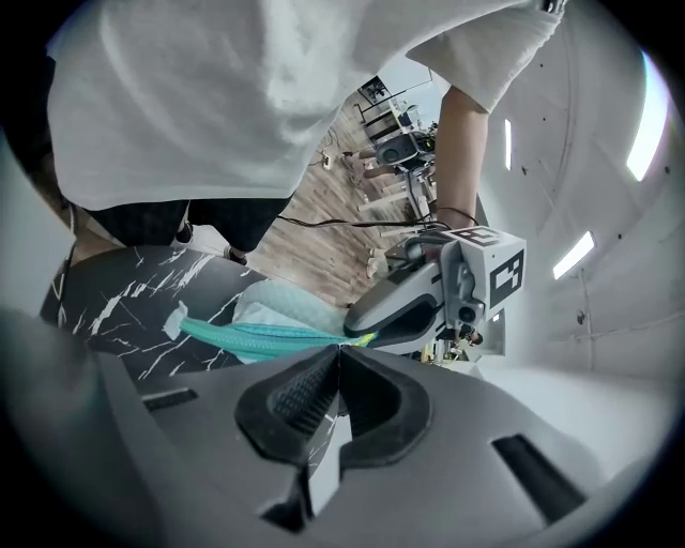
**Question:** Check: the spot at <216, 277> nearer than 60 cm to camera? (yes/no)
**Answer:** Yes

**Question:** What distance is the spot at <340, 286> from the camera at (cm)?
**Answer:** 167.0 cm

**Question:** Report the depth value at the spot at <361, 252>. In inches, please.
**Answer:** 82.4 in

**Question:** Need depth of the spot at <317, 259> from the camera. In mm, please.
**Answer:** 1449 mm

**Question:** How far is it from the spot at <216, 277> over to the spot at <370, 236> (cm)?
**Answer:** 228.2 cm

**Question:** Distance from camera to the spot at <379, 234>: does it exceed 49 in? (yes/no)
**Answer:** Yes

